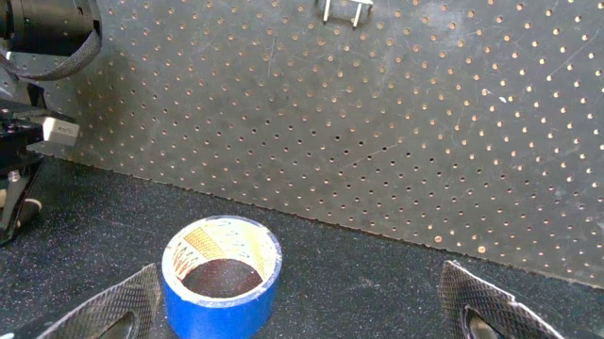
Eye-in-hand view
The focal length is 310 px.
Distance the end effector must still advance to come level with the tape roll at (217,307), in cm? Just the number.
5.8
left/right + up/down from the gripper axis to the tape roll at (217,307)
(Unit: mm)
left 54 / down 96
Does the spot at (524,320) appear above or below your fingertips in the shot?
below
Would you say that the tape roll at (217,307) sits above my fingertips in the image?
no
